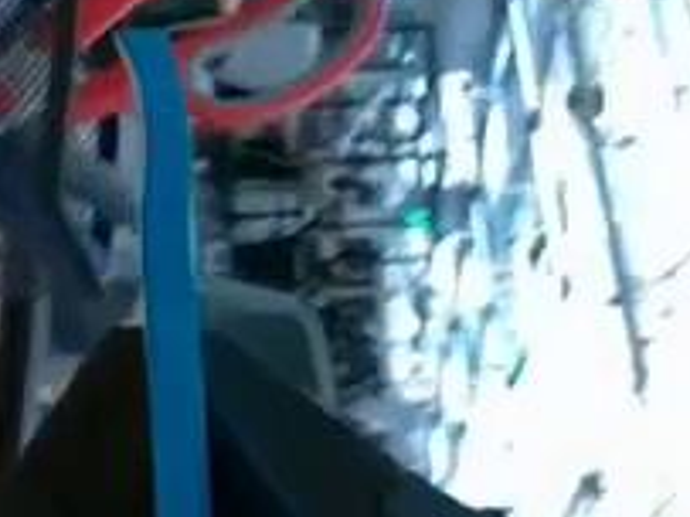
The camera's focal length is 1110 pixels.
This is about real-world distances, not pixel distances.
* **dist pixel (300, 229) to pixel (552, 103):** 3.6 ft
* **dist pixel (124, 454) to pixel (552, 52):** 15.5 ft
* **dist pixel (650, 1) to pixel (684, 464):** 5.6 ft
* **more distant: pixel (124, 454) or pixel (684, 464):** Pixel (684, 464)
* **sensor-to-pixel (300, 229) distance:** 15.7 ft
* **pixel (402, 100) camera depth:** 15.7 ft
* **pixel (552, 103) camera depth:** 15.2 ft
